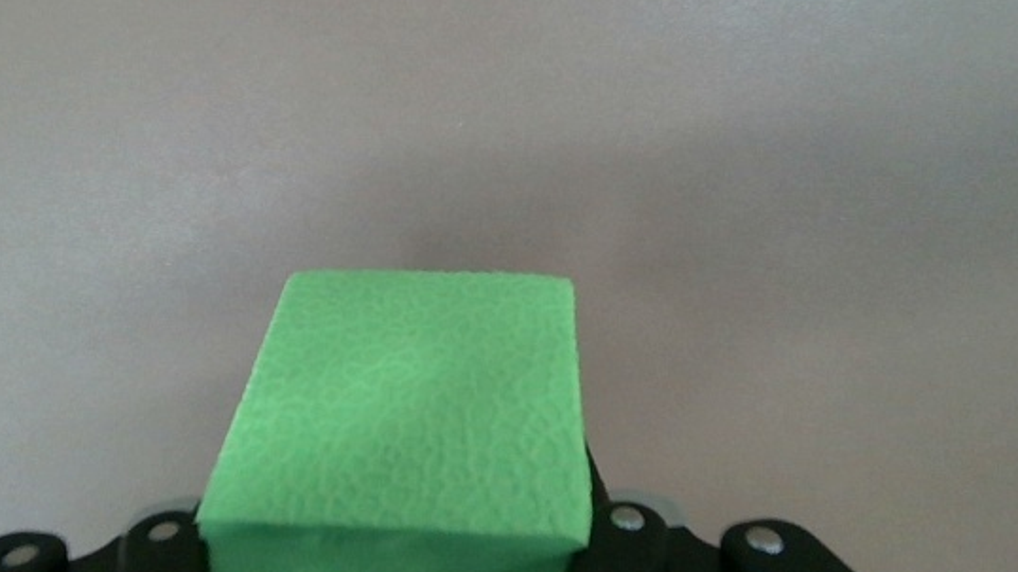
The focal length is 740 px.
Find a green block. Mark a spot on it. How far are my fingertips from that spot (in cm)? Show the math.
Where the fingertips would meet: pixel (418, 446), depth ≈ 16.4 cm
Green block: pixel (400, 483), depth ≈ 10.6 cm
Ahead = object depth - fingertip depth = 10.6 - 16.4 = -5.8 cm
Right of the fingertips ≈ 0.1 cm
Down from the fingertips ≈ -1.5 cm
Straight-line distance = sqrt(ahead^2 + right^2 + down^2) = sqrt((-5.8)^2 + 0.1^2 + (-1.5)^2) = 6.0 cm
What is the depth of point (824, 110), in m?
0.263
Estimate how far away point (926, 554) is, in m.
0.280
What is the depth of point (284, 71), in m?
0.300
